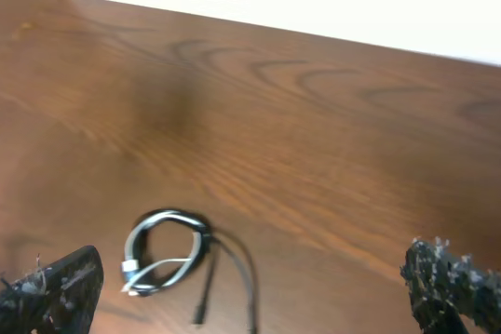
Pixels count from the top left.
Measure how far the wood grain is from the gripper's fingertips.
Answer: About 36.7 cm
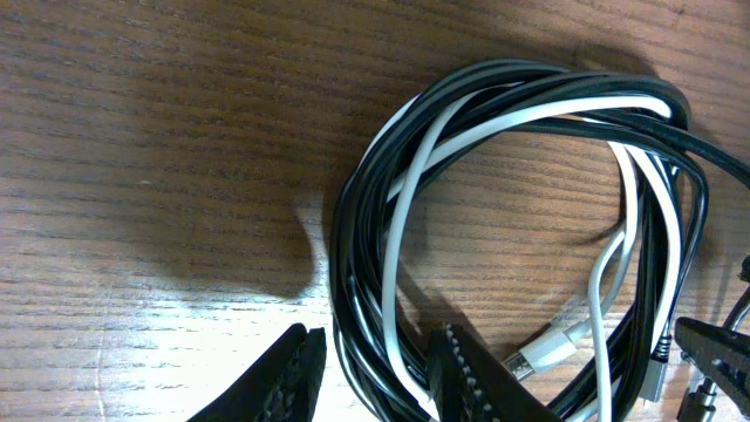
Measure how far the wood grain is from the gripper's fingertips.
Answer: About 7.0 cm
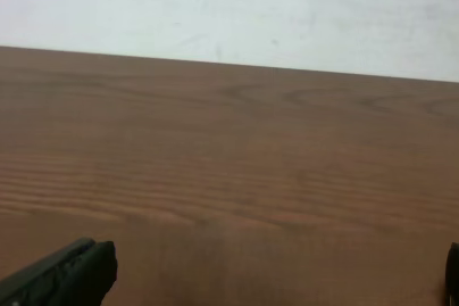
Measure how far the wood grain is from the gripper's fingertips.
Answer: About 27.4 cm
